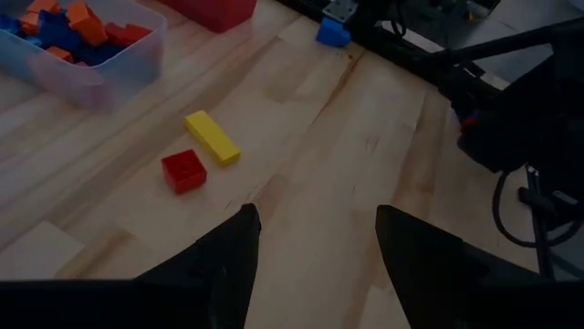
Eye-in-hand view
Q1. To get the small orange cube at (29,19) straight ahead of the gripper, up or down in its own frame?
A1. It's up.

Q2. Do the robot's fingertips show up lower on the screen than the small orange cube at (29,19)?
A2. Yes.

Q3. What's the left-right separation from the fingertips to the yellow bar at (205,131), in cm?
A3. Should be 10.8 centimeters left.

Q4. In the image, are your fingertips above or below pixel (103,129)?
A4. The fingertips appear below pixel (103,129) in the image.

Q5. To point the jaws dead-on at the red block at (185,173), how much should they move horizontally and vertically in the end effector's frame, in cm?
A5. Move the gripper 11.2 centimeters left and 4.4 centimeters down.

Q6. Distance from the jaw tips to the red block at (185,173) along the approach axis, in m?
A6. Roughly 0.161 meters ahead of the tips.

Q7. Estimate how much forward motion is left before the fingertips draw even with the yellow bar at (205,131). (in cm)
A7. 22.2 centimeters ahead.

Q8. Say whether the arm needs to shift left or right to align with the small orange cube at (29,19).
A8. For the small orange cube at (29,19), it's left.

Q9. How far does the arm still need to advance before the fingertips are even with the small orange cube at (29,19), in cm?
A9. That'd be 26.0 centimeters.

